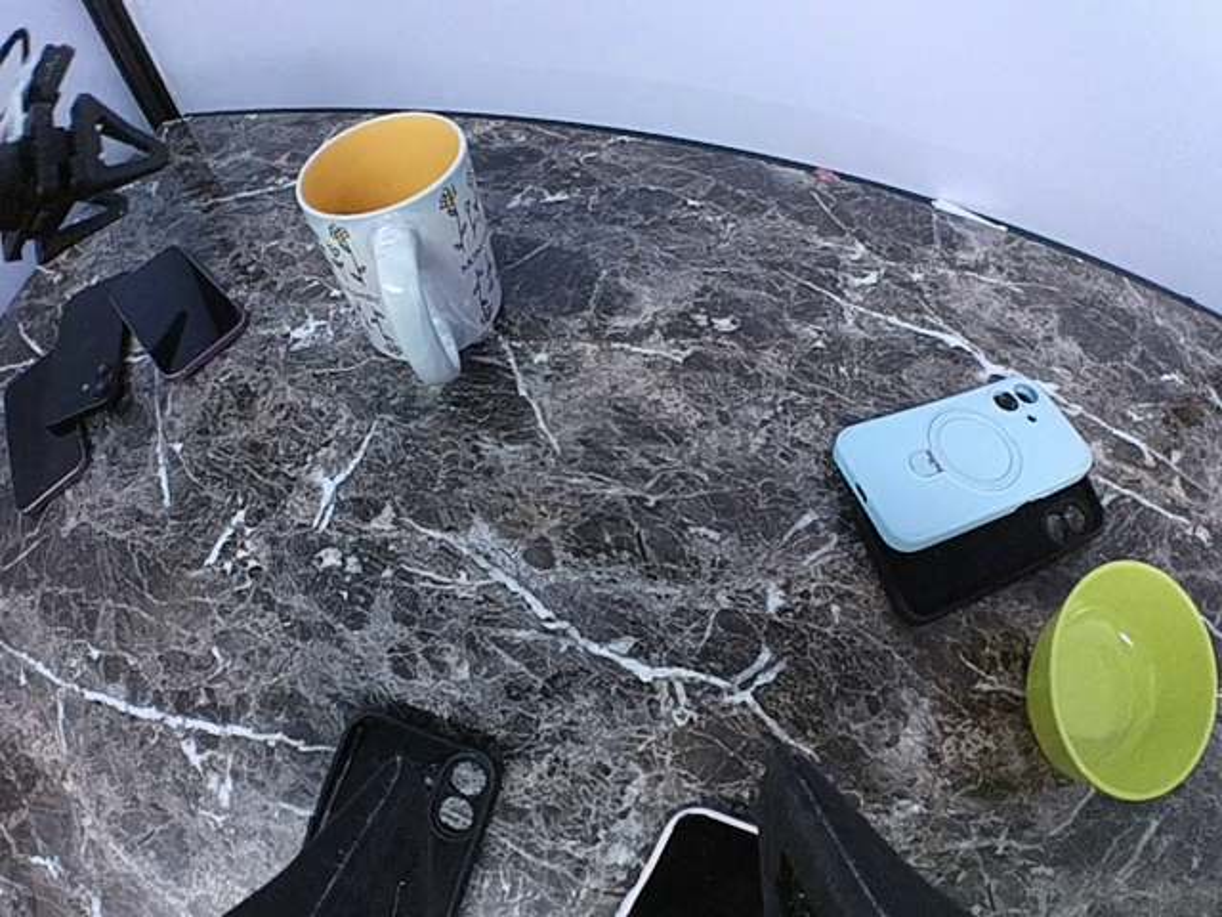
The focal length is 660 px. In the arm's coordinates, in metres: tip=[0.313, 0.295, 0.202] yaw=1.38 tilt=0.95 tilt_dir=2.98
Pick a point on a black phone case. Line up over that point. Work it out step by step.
Black phone case: at (936, 581)
Spot straight below the gripper: (611, 792)
Gap right in the image ≈ 0.158 m
Gap up in the image ≈ 0.087 m
Image right, in the arm's axes = (cos(yaw), sin(yaw)) = (cos(1.38), sin(1.38)) = (0.190, 0.982)
Image up, in the arm's axes = (-sin(yaw), cos(yaw)) = (-0.982, 0.190)
Move = gap right * image right + gap up * image up = 0.158 * (0.190, 0.982) + 0.087 * (-0.982, 0.190) = (-0.055, 0.172) m
Target = tip + move = (0.313, 0.295) + (-0.055, 0.172) = (0.258, 0.467) m
Distance to move = sqrt((-0.055)^2 + 0.172^2) = 0.181 m
Lined up before the move (within 0.02 m)? 0.181 >= 0.02, so no
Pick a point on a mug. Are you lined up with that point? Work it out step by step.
Mug: at (396, 247)
Spot straight below the gripper: (611, 792)
Gap right in the image ≈ -0.090 m
Gap up in the image ≈ 0.212 m
Image right, in the arm's axes = (cos(yaw), sin(yaw)) = (cos(1.38), sin(1.38)) = (0.190, 0.982)
Image up, in the arm's axes = (-sin(yaw), cos(yaw)) = (-0.982, 0.190)
Move = gap right * image right + gap up * image up = -0.090 * (0.190, 0.982) + 0.212 * (-0.982, 0.190) = (-0.225, -0.048) m
Target = tip + move = (0.313, 0.295) + (-0.225, -0.048) = (0.088, 0.247) m
Distance to move = sqrt((-0.225)^2 + (-0.048)^2) = 0.230 m
Lined up (within 0.02 m)? 0.230 >= 0.02, so no
